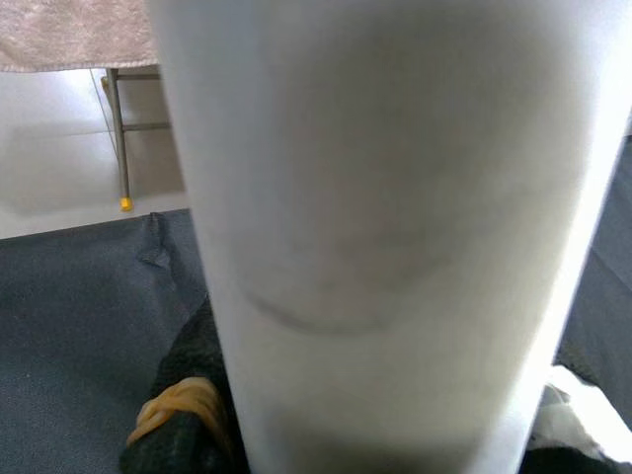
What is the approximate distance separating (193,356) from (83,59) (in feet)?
2.09

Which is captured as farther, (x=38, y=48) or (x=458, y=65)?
(x=38, y=48)

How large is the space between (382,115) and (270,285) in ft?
0.08

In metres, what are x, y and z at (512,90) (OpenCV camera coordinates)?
(0.019, -0.014, 0.038)

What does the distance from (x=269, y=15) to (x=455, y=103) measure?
0.065ft

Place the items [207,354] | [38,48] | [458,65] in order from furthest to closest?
[38,48]
[207,354]
[458,65]

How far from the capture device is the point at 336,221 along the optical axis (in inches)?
1.72

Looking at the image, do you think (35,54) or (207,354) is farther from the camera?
(35,54)

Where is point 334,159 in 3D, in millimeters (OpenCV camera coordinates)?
(2, -7, 41)

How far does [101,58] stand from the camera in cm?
56.7

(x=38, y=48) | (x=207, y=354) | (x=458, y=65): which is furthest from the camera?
(x=38, y=48)

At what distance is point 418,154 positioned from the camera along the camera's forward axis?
0.131ft

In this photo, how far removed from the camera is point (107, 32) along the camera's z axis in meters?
0.54

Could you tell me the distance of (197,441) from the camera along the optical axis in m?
0.05

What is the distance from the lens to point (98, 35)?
1.768 feet

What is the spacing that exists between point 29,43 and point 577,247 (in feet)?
2.16

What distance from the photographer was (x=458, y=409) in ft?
0.17

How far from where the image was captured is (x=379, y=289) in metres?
0.05

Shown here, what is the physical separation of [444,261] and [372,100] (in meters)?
0.02

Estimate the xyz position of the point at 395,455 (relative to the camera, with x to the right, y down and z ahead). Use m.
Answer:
(0.011, 0.031, 0.055)

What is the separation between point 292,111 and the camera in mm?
40
